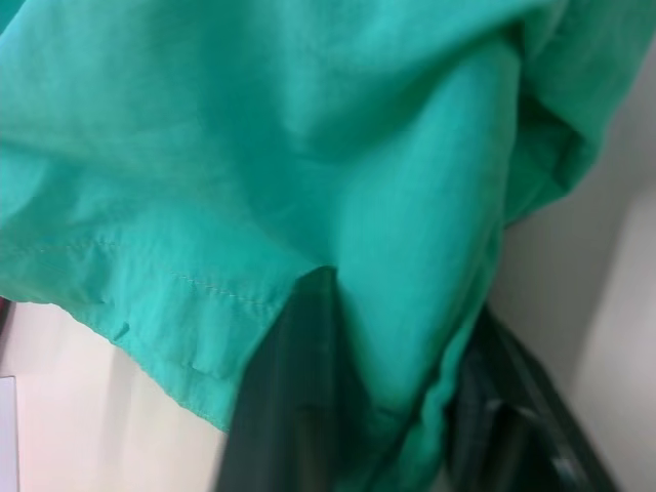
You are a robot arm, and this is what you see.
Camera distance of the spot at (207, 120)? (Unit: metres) around 0.076 m
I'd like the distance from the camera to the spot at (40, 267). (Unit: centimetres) around 13.0 cm
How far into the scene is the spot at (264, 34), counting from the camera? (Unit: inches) around 2.6 in
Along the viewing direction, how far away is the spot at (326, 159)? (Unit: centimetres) around 7.5 cm
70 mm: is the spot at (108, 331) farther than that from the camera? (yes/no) yes
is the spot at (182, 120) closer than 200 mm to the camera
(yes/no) yes
